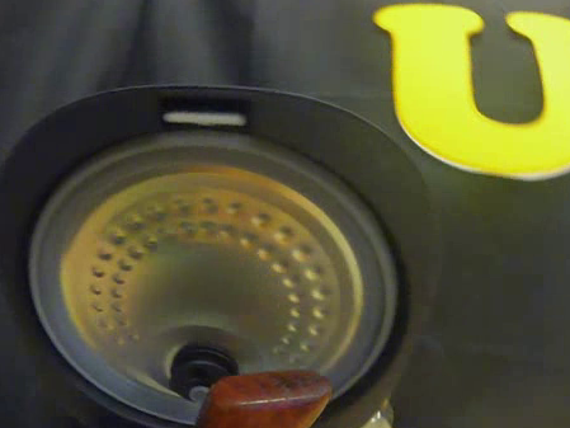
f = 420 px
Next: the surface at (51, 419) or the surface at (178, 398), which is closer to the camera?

surface at (178, 398)

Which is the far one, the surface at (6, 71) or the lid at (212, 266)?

surface at (6, 71)

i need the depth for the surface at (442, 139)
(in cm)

58.1

